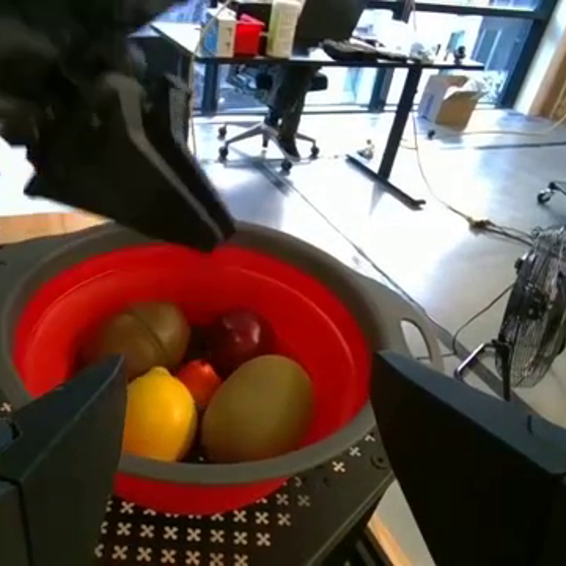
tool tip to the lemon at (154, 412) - 0.150 m
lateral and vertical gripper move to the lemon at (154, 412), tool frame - 0.038 m left and 0.091 m down
